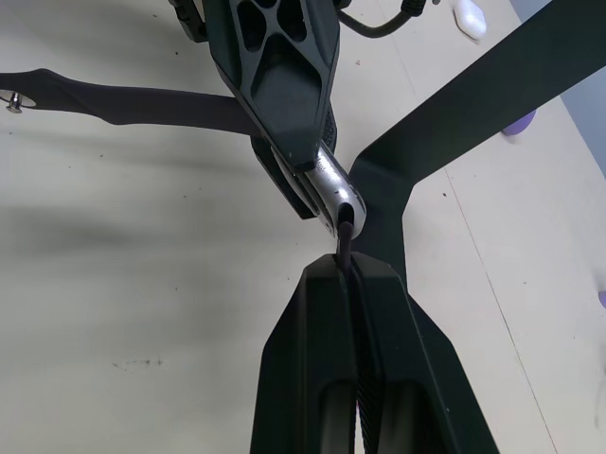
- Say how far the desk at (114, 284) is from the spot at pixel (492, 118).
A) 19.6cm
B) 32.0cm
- A
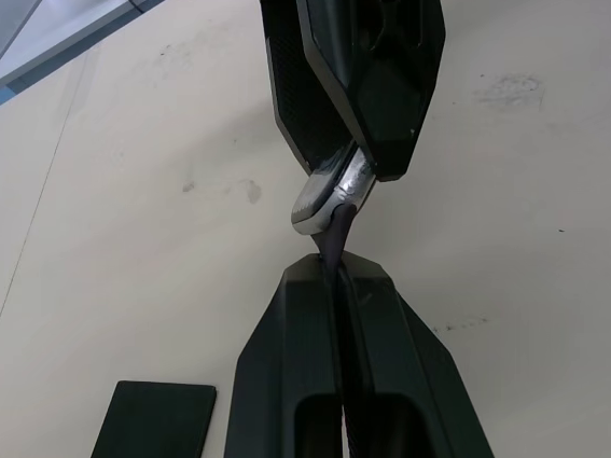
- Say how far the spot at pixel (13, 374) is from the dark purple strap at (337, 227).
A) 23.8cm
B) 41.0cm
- A
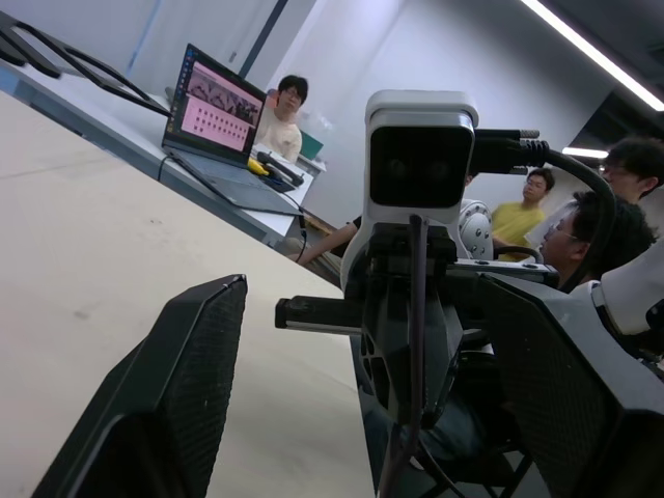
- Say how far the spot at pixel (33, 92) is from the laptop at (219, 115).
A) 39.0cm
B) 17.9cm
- A
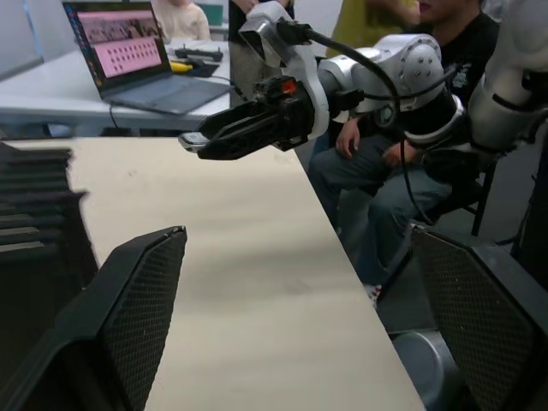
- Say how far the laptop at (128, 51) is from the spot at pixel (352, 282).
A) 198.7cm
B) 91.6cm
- B
